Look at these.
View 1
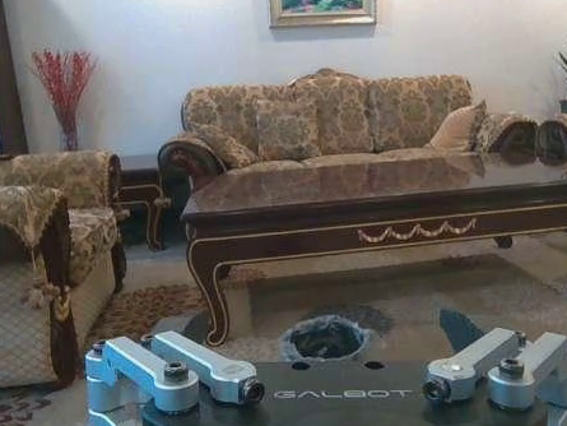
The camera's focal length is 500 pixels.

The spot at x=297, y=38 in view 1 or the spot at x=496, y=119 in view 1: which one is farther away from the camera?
the spot at x=297, y=38 in view 1
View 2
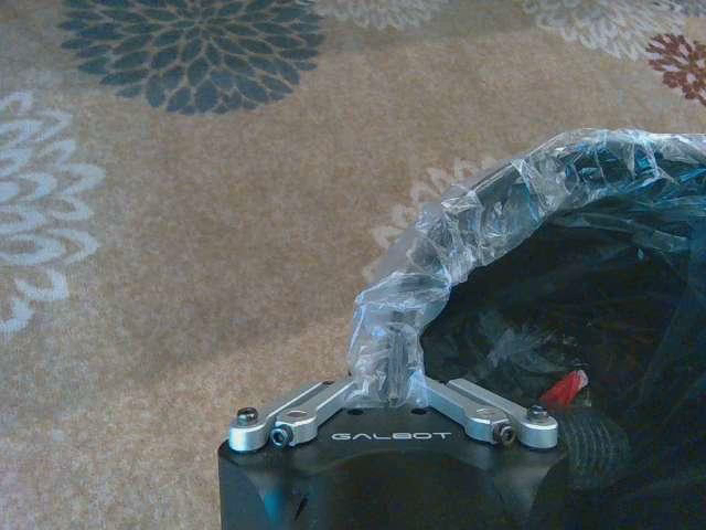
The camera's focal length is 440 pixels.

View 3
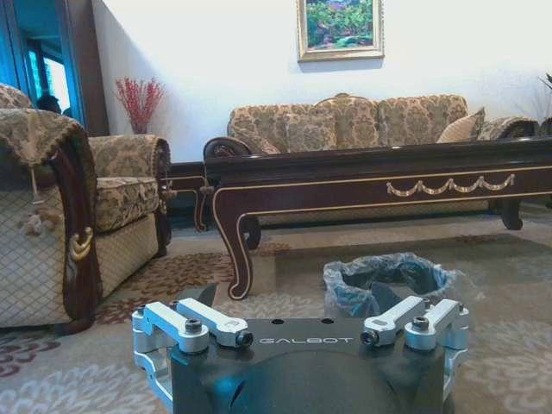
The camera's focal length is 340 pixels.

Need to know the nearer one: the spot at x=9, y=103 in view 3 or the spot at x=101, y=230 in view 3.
the spot at x=101, y=230 in view 3
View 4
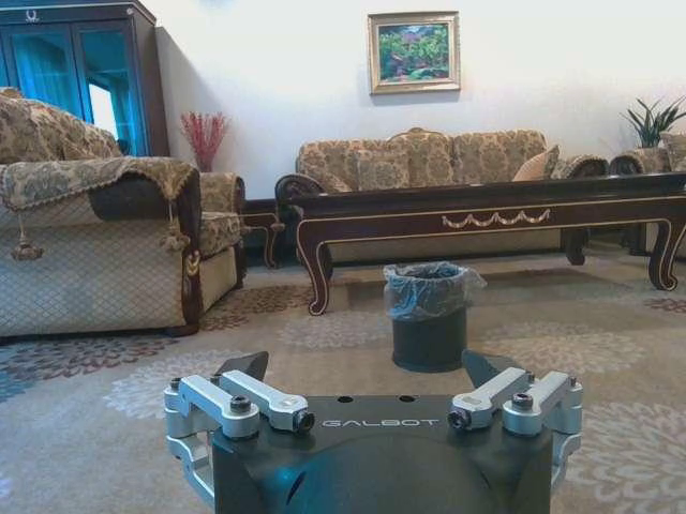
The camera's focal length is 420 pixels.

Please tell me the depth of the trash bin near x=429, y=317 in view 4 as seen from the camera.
1.16 metres
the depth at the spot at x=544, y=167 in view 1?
2.17 metres
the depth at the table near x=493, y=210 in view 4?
1.77 metres
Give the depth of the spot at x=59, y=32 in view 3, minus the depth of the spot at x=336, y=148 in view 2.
2.07 metres
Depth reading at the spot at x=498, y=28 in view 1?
3.80 metres
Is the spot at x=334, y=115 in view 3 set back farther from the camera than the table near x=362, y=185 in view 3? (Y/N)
Y
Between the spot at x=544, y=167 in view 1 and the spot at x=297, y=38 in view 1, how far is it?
2.14 metres
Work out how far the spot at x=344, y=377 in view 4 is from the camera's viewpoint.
1.18 metres
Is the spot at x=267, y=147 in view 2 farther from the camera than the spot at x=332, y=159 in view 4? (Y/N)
N
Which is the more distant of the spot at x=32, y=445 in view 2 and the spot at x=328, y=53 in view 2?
the spot at x=328, y=53 in view 2
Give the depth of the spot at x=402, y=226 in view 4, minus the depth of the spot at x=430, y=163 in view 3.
0.59 metres
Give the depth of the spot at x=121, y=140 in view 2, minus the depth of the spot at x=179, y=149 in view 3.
-2.66 metres
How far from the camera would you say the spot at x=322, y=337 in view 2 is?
0.48 metres
